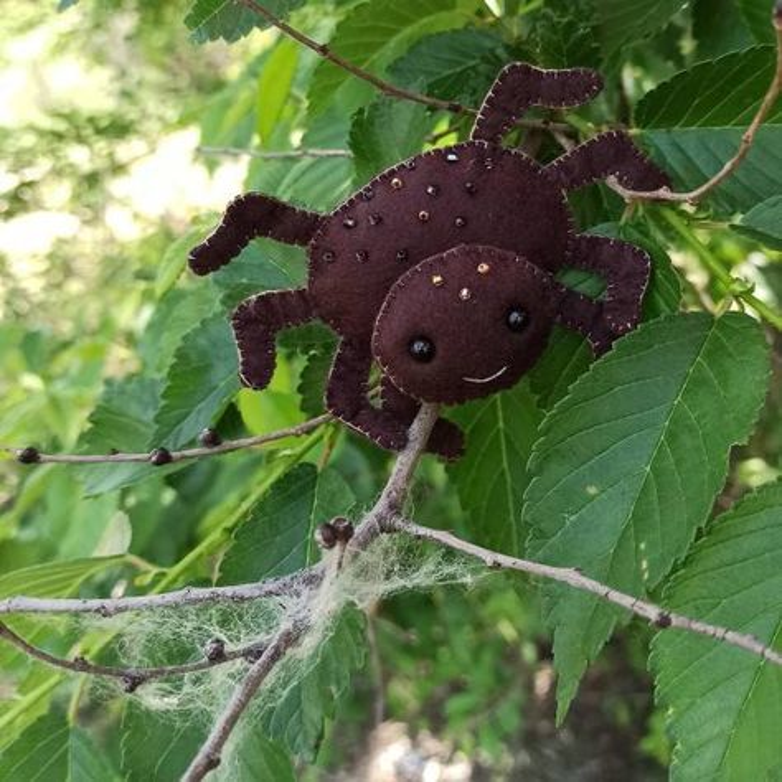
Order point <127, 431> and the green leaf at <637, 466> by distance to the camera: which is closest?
The green leaf at <637, 466>, I think.
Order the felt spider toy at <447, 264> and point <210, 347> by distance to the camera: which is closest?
The felt spider toy at <447, 264>, I think.
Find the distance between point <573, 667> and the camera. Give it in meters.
Point <573, 667> sits about 0.320 m away.
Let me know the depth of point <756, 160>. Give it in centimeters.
35.5 cm, roughly.
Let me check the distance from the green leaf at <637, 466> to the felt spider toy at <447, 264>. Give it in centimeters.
5.7 cm or so.
